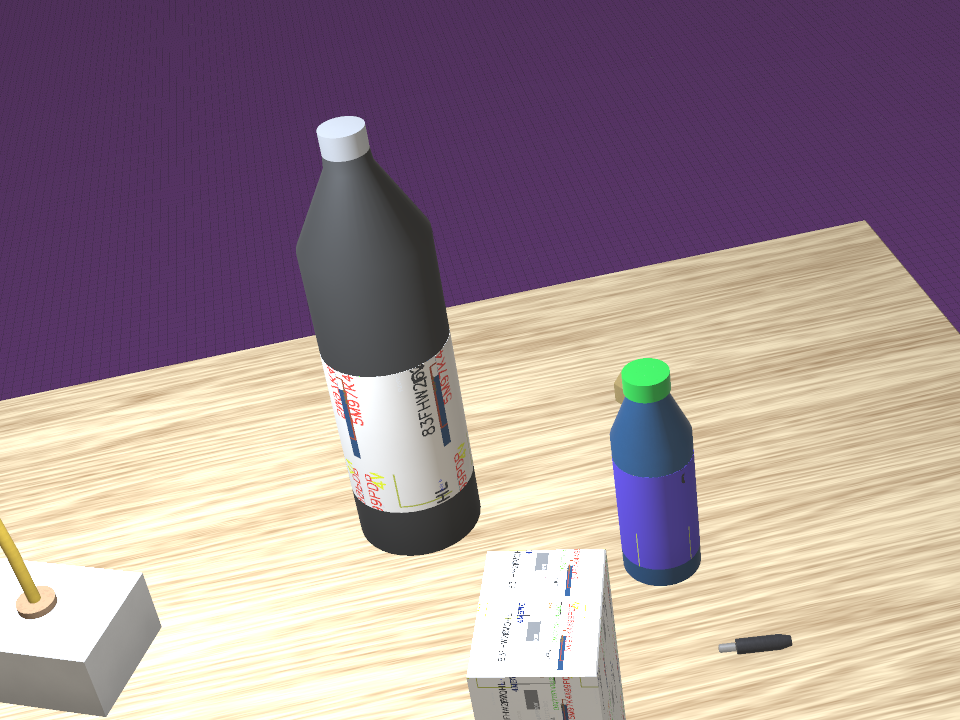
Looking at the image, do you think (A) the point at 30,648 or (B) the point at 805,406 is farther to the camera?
(B) the point at 805,406

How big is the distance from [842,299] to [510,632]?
59.1 centimetres

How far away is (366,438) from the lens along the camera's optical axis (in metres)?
0.987

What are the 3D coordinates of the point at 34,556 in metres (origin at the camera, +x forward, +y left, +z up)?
(1.097, 0.330, -0.145)

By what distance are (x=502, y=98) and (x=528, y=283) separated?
3.051 feet

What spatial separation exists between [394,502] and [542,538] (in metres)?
0.108

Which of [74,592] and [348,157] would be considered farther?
[74,592]

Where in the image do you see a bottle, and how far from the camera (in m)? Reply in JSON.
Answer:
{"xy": [386, 350], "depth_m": 0.943}

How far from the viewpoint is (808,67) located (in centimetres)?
376.6

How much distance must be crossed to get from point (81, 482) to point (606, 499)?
1.366 ft

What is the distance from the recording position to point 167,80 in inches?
168.21

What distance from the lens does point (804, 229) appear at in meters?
3.121

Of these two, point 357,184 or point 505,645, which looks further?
point 357,184

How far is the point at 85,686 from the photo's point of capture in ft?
3.075

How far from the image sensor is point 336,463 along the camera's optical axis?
3.742 ft

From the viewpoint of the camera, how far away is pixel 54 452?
3.949 feet

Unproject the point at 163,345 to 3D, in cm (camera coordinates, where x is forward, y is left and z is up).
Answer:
(308.7, 65.9, 3.0)

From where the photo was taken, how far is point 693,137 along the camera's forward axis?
3535 millimetres
